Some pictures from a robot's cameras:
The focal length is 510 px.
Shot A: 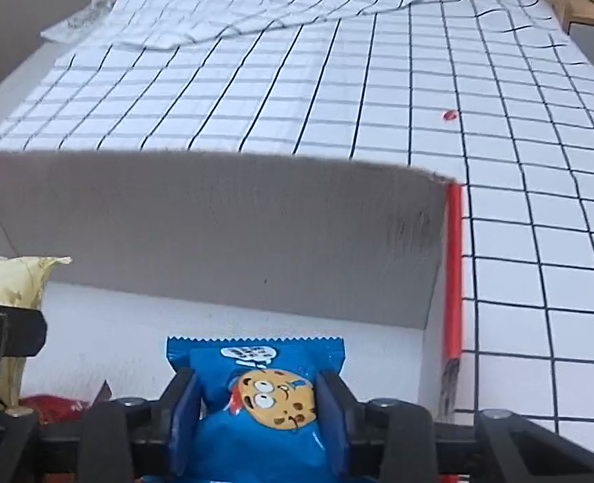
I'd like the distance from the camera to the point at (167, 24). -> 65.3cm
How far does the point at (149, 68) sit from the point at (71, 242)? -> 34.5cm
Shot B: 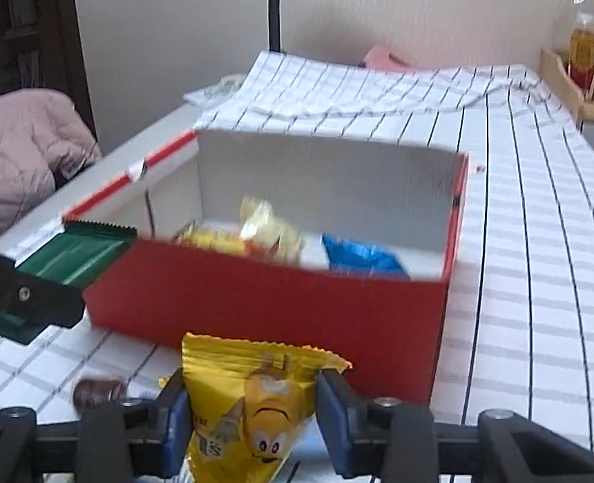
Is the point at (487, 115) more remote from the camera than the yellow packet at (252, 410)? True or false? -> true
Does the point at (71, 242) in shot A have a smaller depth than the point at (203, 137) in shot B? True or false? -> true
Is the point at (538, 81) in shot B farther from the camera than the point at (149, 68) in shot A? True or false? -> true
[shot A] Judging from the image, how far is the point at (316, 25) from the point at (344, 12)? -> 6.1cm
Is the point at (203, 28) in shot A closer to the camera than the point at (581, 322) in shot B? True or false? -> false
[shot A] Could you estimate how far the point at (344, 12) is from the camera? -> 65.8cm
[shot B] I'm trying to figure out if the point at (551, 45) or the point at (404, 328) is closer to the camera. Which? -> the point at (404, 328)
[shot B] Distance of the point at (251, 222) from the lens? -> 45.9cm
